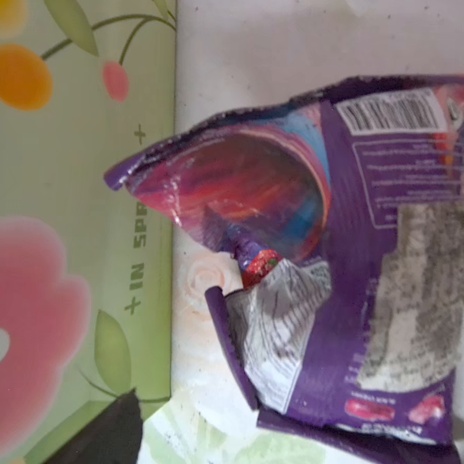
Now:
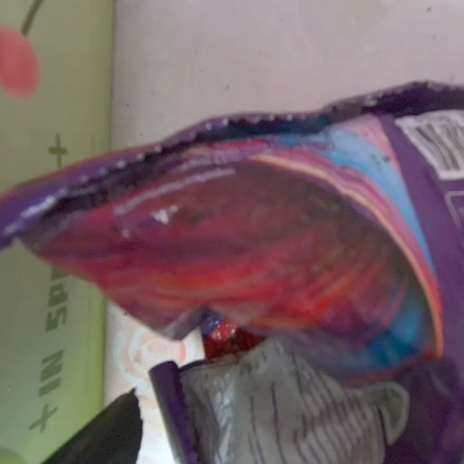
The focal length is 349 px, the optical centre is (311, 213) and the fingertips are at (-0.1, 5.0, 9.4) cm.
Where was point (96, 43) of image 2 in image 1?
[163, 64]
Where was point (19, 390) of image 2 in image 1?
[118, 281]
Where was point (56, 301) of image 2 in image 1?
[139, 230]
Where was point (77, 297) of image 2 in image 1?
[152, 232]
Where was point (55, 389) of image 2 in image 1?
[139, 288]
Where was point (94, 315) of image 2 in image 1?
[164, 249]
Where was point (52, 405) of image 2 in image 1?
[137, 298]
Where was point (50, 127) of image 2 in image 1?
[136, 119]
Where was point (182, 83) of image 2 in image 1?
[219, 86]
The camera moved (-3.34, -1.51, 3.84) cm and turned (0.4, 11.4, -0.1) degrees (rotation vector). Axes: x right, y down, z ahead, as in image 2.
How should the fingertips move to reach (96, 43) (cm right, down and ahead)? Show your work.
In image 1: (163, 64)
Lens distortion: small
Without the rotation = (163, 64) rotated by (-0.4, -11.4, 0.1) degrees = (73, 50)
Shift in x = 73 - 96 = -23 px
Pixels from centre = 73 - 311 = -238 px
Depth = (focal length * move right - pixels from centre * move ahead) / shift = (349 * (-3.34) - (-238) * 3.84) / (-23) = (-1165.66 - (-913.92)) / (-23) = -251.74 / (-23) = 10.9 cm
Right of the camera ≈ -6.7 cm
Down from the camera ≈ -5.0 cm
Offset = (right, down, depth) - fingertips = (-6.7, -5.0, 10.9) - (-0.1, 5.0, 9.4) = (-6.6, -10.0, 1.5) cm
Would closing now pinch that exact spot? no
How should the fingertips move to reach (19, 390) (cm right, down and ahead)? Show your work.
In image 1: (118, 281)
Lens distortion: small
Without the rotation = (118, 281) rotated by (-0.4, -11.4, 0.1) degrees = (14, 293)
Shift in y = 293 - 390 = -97 px
Pixels from centre = 293 - 213 = 80 px
Depth = (focal length * move down - pixels from centre * move ahead) / shift = (349 * (-1.51) - 80 * 3.84) / (-97) = (-526.99 - 307.2) / (-97) = -834.19 / (-97) = 8.6 cm
Right of the camera ≈ -7.2 cm
Down from the camera ≈ 4.1 cm
Offset = (right, down, depth) - fingertips = (-7.2, 4.1, 8.6) - (-0.1, 5.0, 9.4) = (-7.1, -0.9, -0.8) cm
Would closing now pinch that exact spot? no
